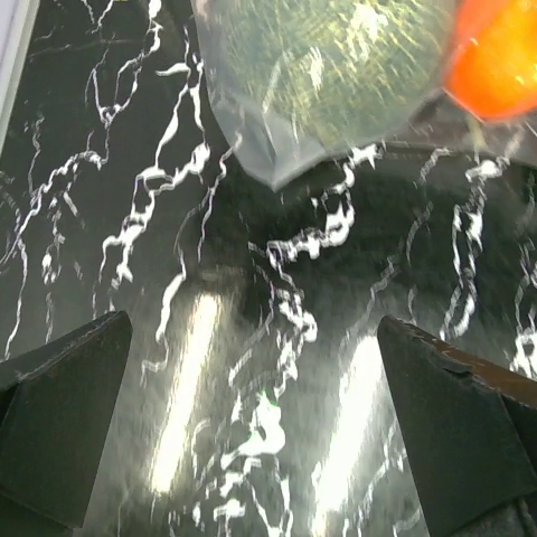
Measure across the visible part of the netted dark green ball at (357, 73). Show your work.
Actual size ≈ 10.0 cm
Opposite edges: (233, 73), (437, 73)
Apparent size = 437 − 233 = 204 px
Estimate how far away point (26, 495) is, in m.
0.09
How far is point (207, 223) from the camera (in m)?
0.30
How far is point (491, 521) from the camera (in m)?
0.08
